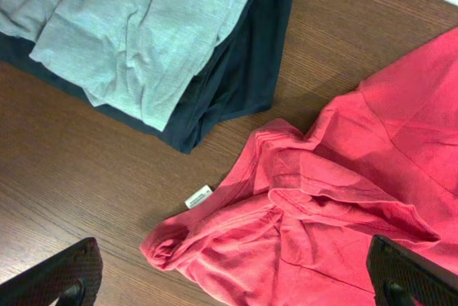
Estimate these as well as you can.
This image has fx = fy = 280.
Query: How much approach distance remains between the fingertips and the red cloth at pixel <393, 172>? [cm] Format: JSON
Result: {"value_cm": 19.1}
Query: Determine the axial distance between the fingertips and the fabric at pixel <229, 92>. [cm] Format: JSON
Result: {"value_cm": 21.3}
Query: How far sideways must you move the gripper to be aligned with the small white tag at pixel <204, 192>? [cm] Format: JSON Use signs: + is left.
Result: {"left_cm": 3.7}
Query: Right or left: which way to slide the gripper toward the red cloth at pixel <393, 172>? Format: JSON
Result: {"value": "right"}
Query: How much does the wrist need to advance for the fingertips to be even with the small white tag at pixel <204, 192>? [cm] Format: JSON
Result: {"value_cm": 19.2}
